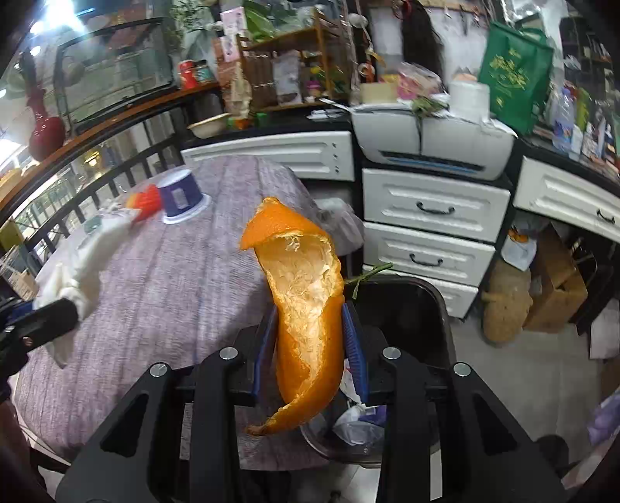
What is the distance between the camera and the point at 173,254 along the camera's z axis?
0.26m

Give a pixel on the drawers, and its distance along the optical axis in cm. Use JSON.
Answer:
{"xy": [430, 205], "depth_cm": 59.9}

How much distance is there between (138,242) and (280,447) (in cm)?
36.5

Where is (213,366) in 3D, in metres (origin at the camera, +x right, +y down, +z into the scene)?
(-0.032, 0.039, 0.067)

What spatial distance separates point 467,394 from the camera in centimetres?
5.1

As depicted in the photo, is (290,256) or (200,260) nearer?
(290,256)

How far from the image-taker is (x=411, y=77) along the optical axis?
1.708ft

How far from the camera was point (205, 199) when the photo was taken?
37.1 centimetres

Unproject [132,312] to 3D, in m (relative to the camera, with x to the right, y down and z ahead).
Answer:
(-0.188, 0.065, 0.193)

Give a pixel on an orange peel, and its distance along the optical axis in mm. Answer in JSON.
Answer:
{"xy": [306, 310], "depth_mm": 110}

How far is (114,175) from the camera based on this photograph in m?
1.05

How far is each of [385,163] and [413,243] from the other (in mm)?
261

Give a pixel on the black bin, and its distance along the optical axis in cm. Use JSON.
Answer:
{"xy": [434, 306], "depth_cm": 34.8}

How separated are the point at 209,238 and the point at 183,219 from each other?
0.329 feet

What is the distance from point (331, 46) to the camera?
0.65 metres

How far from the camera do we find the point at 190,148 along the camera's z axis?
873 mm

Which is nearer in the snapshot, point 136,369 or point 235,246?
point 136,369

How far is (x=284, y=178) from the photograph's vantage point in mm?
378

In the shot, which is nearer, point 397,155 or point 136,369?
point 136,369

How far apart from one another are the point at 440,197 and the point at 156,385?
0.68 metres
